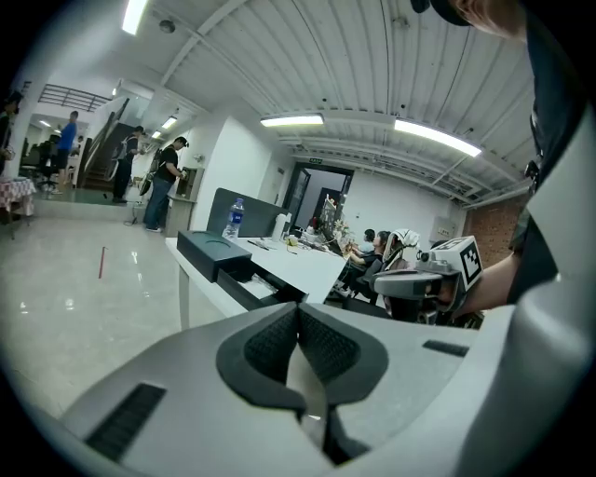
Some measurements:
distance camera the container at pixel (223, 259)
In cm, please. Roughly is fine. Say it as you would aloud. thirty-five centimetres
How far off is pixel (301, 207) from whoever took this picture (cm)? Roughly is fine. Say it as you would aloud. four hundred twenty-eight centimetres
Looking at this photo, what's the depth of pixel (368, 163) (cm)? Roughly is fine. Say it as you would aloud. three hundred nine centimetres
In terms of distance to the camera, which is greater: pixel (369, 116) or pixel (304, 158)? pixel (304, 158)
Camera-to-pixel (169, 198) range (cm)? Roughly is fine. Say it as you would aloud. one hundred ninety-seven centimetres
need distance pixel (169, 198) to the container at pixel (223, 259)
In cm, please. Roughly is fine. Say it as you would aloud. two hundred seventy-eight centimetres
